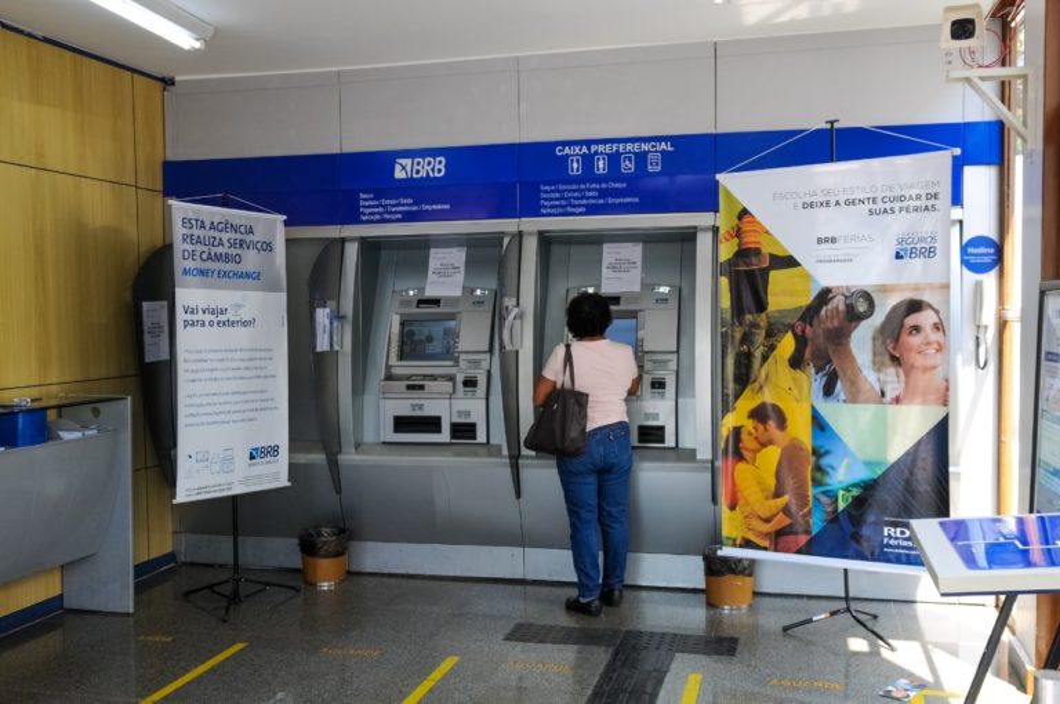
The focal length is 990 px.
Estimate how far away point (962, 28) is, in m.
3.430
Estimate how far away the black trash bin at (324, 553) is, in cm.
547.3
